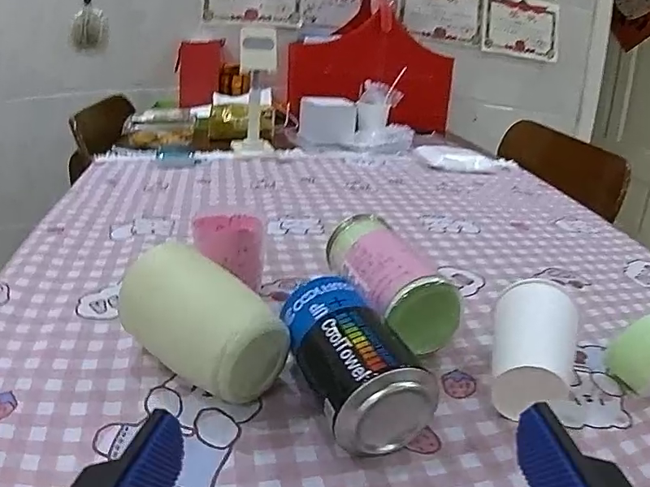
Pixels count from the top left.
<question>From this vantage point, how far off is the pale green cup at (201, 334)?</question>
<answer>Around 28.5 centimeters</answer>
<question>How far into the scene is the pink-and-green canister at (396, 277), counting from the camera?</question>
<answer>Around 36.0 centimeters</answer>
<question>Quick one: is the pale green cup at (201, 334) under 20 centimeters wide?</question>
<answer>Yes</answer>
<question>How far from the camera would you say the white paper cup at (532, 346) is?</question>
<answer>Around 30.7 centimeters</answer>
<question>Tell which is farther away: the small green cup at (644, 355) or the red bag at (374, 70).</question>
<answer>The red bag</answer>
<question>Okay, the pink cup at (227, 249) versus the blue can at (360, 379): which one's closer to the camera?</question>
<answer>The blue can</answer>
